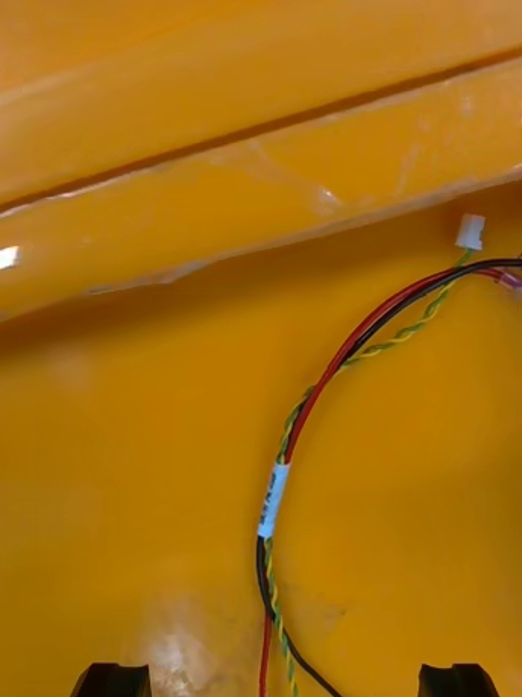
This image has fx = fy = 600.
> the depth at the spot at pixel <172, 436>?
Close to 169 mm.
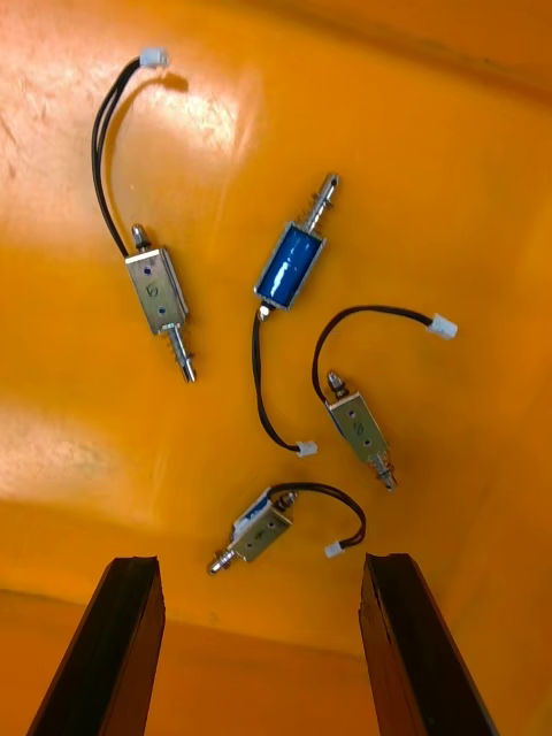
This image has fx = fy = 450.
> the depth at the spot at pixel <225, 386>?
Close to 192 mm.
